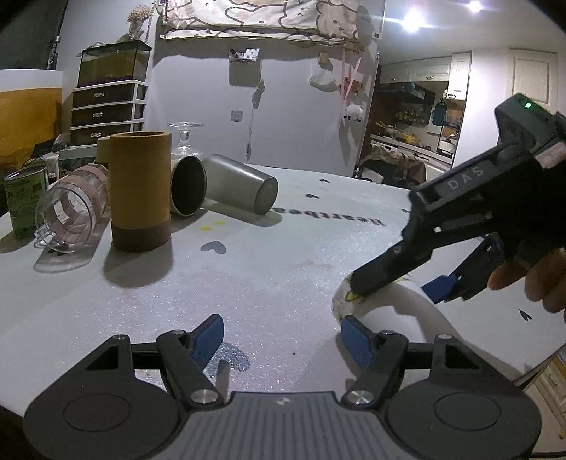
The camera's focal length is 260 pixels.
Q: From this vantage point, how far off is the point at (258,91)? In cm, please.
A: 109.7
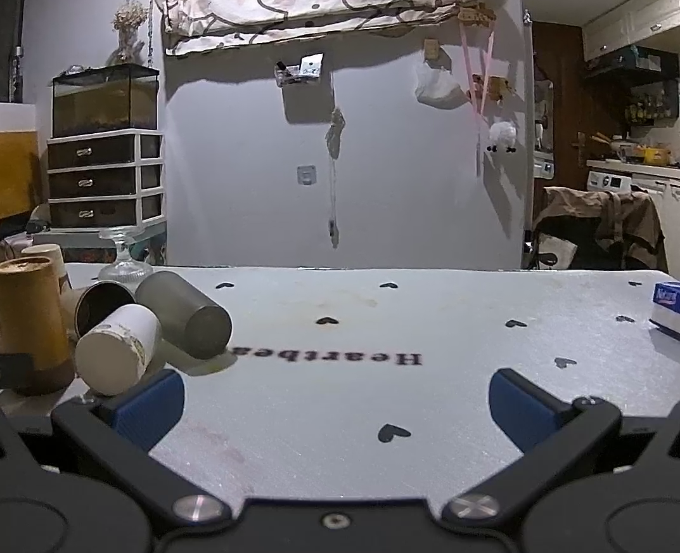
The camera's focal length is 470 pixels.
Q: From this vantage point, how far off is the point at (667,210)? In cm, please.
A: 204.9
